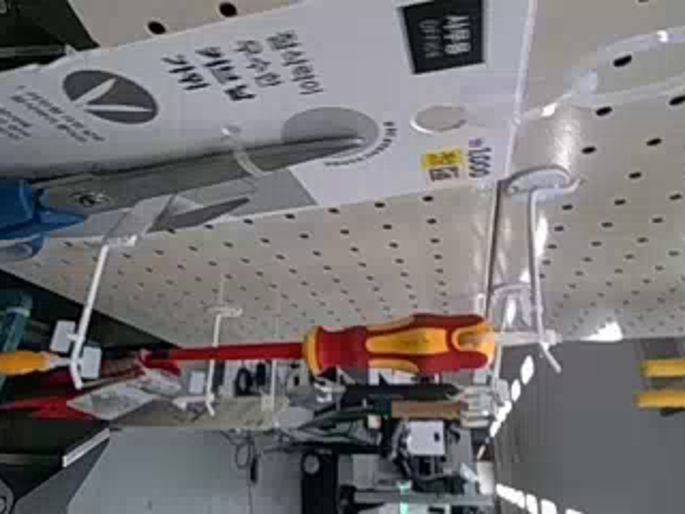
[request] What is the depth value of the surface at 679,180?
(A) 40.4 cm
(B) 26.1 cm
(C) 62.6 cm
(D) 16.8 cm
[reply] (B) 26.1 cm
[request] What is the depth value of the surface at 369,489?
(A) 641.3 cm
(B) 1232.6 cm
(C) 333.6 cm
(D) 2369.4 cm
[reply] (C) 333.6 cm
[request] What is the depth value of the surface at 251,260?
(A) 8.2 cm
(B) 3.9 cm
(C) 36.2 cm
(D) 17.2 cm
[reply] (C) 36.2 cm
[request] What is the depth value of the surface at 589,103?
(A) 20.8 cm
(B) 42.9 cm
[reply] (A) 20.8 cm
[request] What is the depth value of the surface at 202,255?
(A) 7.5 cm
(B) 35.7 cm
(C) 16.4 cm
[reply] (B) 35.7 cm
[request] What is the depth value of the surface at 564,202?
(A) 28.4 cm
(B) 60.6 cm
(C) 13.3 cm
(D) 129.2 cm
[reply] (A) 28.4 cm
